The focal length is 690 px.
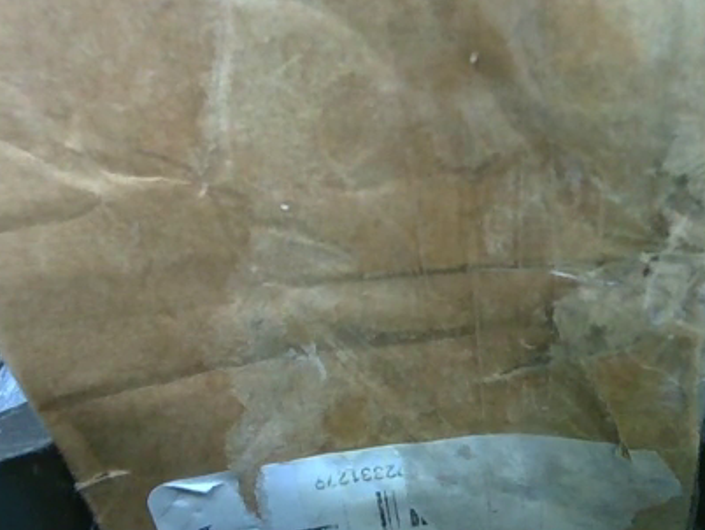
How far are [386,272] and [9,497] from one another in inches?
1.67

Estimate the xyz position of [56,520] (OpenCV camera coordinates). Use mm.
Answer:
(-32, 27, 79)

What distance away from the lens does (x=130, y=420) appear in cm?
7.8

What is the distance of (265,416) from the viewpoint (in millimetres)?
77

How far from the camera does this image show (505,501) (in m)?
0.080

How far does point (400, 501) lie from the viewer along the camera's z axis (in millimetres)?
81

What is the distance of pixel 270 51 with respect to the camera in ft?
0.198

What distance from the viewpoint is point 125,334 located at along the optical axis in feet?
0.240

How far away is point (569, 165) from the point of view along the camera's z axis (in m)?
0.063

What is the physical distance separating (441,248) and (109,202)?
0.104ft

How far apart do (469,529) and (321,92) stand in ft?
0.176

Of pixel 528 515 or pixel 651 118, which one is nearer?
pixel 651 118

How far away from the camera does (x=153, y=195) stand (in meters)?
0.066

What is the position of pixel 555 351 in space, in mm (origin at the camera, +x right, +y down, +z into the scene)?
(21, 9, 72)

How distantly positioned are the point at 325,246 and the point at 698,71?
0.039 m

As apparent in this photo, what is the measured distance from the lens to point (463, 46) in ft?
0.194

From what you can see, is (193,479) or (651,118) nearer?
(651,118)

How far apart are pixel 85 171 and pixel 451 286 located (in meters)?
0.036

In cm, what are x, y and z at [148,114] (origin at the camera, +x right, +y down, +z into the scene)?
(-1.8, -1.3, 6.3)
